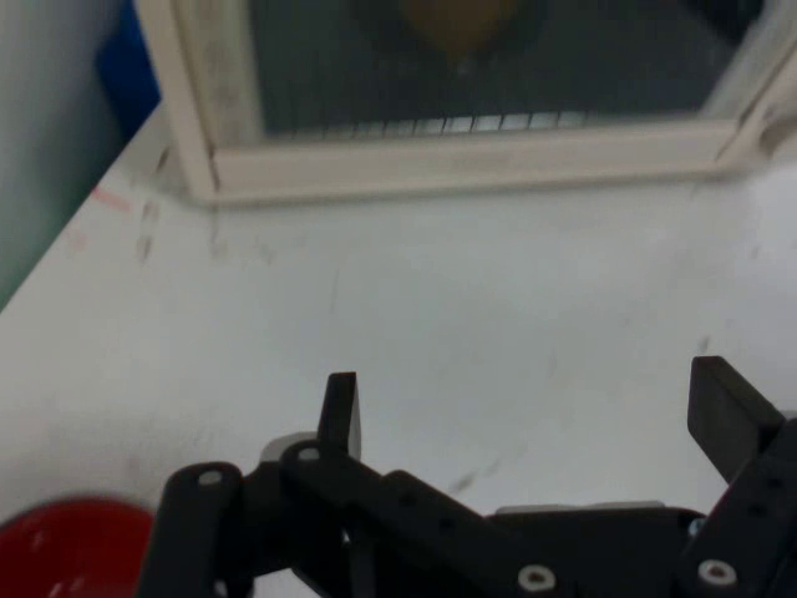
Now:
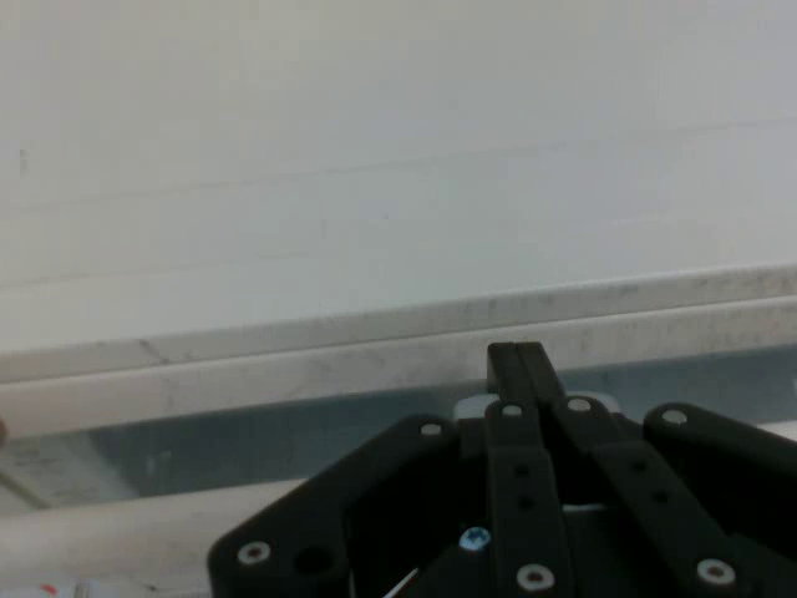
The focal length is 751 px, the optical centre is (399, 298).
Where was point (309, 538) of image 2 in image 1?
on the gripper
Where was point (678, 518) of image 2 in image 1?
on the gripper
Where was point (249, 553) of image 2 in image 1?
on the gripper
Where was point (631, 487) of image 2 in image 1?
on the gripper
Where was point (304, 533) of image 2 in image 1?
on the gripper
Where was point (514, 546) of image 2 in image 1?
on the gripper
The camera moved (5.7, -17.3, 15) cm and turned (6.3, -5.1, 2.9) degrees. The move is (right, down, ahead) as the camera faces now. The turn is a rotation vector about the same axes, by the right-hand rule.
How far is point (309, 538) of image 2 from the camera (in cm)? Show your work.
In image 1: it moves with the camera, so can't triangulate
Estimated depth: about 10.9 cm
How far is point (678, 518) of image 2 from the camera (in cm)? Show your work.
In image 1: it moves with the camera, so can't triangulate
Estimated depth: about 10.4 cm
